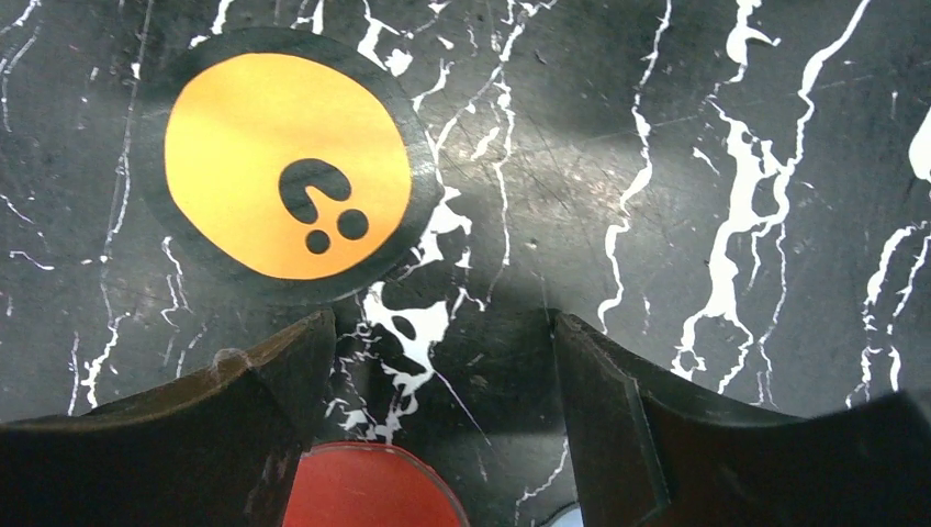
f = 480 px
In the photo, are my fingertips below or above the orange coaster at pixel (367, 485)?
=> In the photo, the fingertips are above the orange coaster at pixel (367, 485).
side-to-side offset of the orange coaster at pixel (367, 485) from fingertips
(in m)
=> 0.026 m left, approximately.
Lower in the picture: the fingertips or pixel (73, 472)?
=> In the picture, pixel (73, 472) appears lower than the fingertips.
